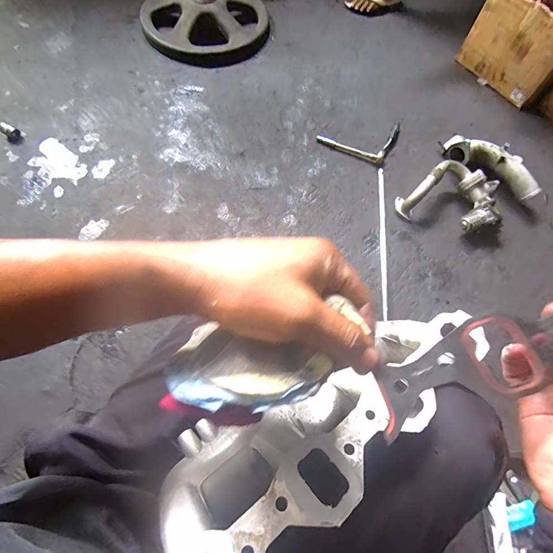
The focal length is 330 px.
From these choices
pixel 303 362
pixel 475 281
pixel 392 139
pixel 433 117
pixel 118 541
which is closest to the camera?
pixel 303 362

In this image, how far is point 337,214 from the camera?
3.261 ft

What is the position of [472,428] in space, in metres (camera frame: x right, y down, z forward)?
(0.188, 0.146, 0.319)

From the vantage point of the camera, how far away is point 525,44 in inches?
42.42

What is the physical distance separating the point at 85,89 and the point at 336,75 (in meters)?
0.93

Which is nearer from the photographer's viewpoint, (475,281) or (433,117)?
(475,281)

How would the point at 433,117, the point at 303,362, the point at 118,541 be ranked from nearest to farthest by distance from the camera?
the point at 303,362, the point at 118,541, the point at 433,117

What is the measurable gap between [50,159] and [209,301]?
1088mm

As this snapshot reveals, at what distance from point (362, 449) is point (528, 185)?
1045 mm

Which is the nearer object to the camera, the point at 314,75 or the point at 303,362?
the point at 303,362

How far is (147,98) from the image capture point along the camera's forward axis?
1.17 m

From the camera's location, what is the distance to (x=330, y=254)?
0.23m

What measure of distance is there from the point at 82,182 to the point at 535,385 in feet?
3.68

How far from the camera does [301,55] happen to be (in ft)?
4.12

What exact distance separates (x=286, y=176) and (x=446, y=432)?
85.4 centimetres

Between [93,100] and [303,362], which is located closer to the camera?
[303,362]

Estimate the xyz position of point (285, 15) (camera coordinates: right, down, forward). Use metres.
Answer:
(0.037, -1.044, 1.336)

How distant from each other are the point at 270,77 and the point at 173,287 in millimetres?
1245

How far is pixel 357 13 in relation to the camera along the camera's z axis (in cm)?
142.1

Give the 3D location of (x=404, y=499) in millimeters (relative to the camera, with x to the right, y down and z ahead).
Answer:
(117, 204, 306)

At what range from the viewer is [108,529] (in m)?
0.28

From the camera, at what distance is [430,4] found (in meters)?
1.65

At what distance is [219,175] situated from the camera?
3.311 ft
